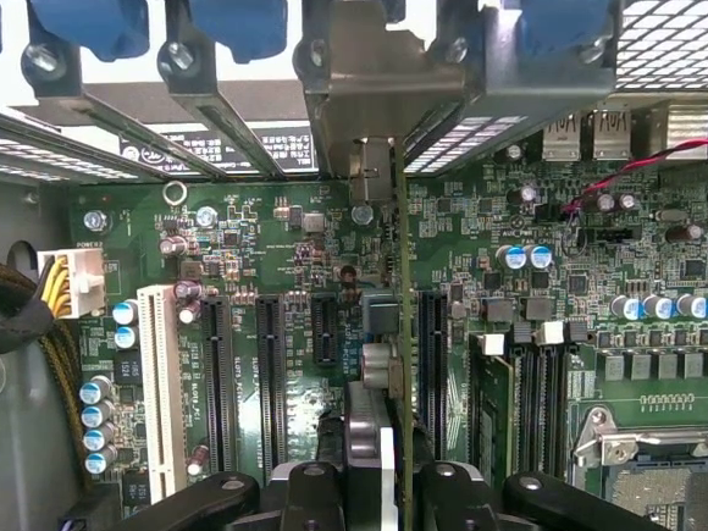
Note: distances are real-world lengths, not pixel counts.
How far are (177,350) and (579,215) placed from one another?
152 millimetres

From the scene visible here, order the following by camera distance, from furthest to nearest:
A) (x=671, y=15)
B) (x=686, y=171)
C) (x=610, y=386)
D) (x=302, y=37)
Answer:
(x=610, y=386) → (x=686, y=171) → (x=671, y=15) → (x=302, y=37)

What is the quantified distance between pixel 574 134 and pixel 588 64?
10.5cm

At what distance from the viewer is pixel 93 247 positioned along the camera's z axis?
177 millimetres

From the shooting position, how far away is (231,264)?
180 millimetres

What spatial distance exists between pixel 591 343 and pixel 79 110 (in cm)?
18.5

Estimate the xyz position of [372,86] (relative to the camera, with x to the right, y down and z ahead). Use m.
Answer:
(0.003, -0.028, 0.075)

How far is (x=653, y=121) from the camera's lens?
6.40 inches

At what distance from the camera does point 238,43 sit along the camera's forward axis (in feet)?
0.21

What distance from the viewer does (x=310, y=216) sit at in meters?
0.18

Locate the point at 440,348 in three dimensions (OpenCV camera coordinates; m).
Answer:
(0.032, 0.031, 0.179)

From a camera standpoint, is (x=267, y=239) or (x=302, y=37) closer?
(x=302, y=37)

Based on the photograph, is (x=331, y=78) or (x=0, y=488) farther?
(x=0, y=488)

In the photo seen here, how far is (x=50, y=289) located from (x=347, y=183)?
0.347 feet

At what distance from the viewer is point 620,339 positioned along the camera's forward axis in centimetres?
18.8

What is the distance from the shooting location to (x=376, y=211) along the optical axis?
182 mm

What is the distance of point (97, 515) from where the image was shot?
167 millimetres
